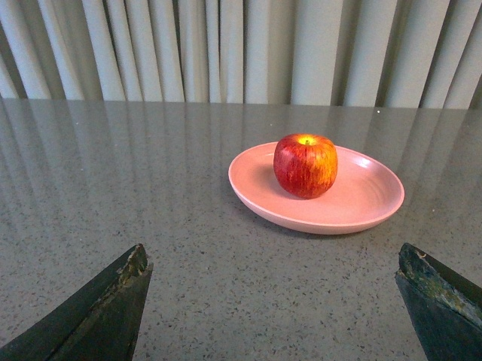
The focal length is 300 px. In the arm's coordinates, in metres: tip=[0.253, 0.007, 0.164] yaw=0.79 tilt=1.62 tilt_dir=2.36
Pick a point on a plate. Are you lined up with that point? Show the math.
Plate: pixel (364, 197)
Spot straight below the gripper: below the picture
Offset right in the picture ≈ 0.137 m
Offset up in the picture ≈ 0.216 m
Picture right, in the arm's axes = (cos(yaw), sin(yaw)) = (cos(0.79), sin(0.79)) = (0.704, 0.710)
Picture up, in the arm's axes = (-sin(yaw), cos(yaw)) = (-0.710, 0.704)
Move = offset right · picture right + offset up · picture up = 0.137 · (0.704, 0.710) + 0.216 · (-0.710, 0.704) = (-0.057, 0.249) m
Goal = tip + move = (0.253, 0.007) + (-0.057, 0.249) = (0.196, 0.256) m
Length of the move = √((-0.057)² + 0.249²) = 0.255 m
Lined up (within 0.02 m)? 0.255 ≥ 0.02, so no
